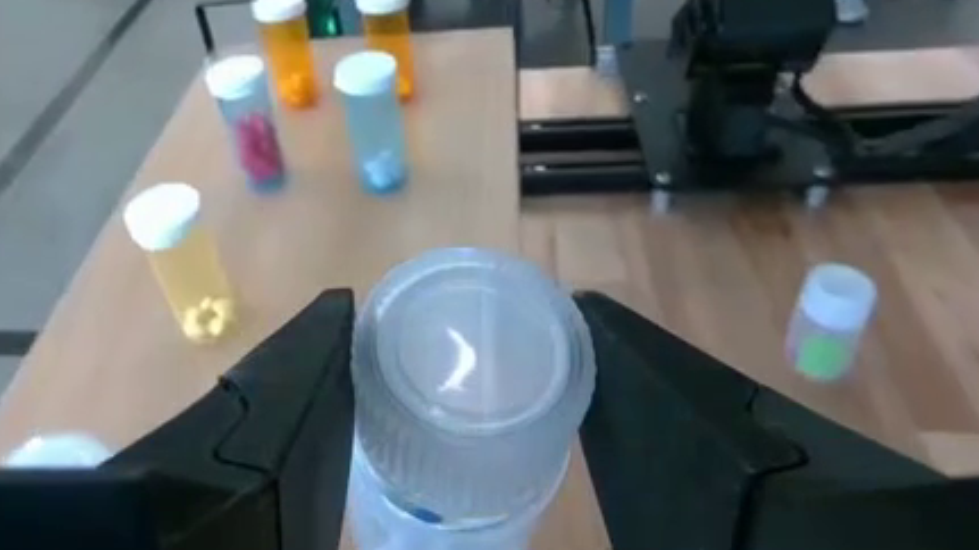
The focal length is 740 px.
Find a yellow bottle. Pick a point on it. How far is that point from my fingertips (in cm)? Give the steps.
Where the fingertips would meet: at (477, 328), depth ~ 11.0 cm
Yellow bottle: at (169, 235), depth ~ 25.0 cm
Ahead = object depth - fingertip depth = 25.0 - 11.0 = 14.0 cm
Right of the fingertips ~ -9.2 cm
Down from the fingertips ~ -0.7 cm
Distance = sqrt(ahead**2 + right**2 + down**2) = sqrt(14.0**2 + (-9.2)**2 + (-0.7)**2) = 16.8 cm
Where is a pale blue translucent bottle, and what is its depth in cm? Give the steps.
Location: (366, 69)
Edges: (363, 53), (379, 191)
Size in pixels = sqrt((379 - 363)**2 + (191 - 53)**2) = 139 px
True size ~ 6.4 cm
Depth = focal length * true size / size in pixels = 740 * 6.4 / 139 = 34.1 cm
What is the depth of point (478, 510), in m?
0.093
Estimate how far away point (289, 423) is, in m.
0.066
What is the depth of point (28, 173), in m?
2.108
